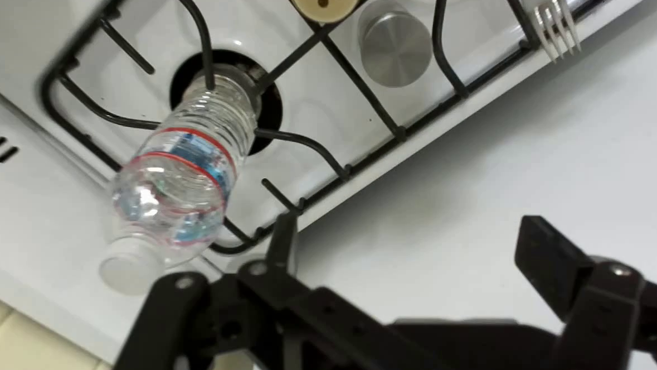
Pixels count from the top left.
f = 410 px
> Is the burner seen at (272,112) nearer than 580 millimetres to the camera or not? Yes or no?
Yes.
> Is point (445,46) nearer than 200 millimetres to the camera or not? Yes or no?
No.
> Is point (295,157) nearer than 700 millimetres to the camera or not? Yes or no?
Yes.
